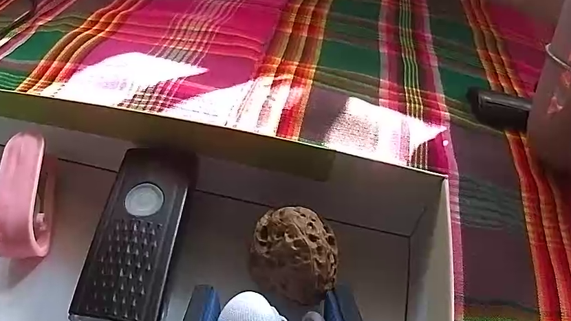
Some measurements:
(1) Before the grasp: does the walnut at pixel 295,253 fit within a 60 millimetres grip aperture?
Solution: yes
